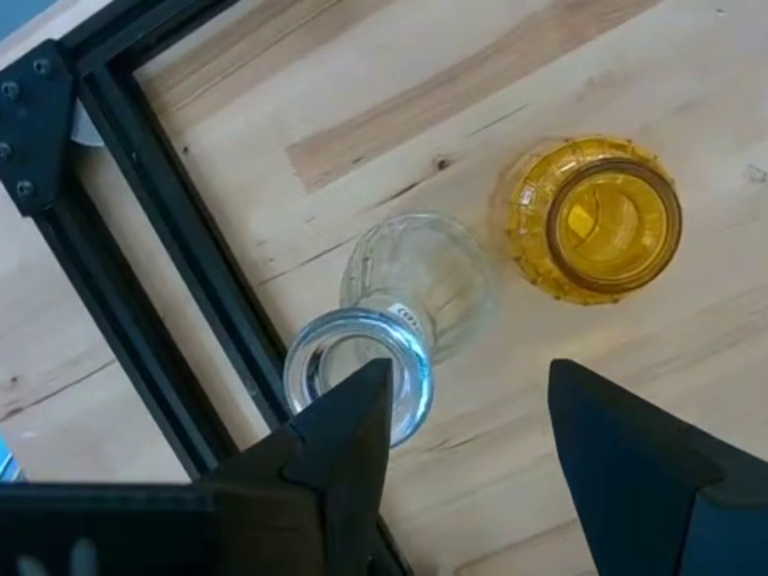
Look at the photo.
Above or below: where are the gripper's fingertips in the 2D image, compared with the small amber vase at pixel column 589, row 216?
below
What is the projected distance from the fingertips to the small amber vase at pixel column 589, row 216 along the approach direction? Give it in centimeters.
4.7 cm
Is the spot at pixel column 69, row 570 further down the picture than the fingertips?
yes
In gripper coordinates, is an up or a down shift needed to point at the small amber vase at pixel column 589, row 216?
up
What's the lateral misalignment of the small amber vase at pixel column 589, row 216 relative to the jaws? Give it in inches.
1.3 in right
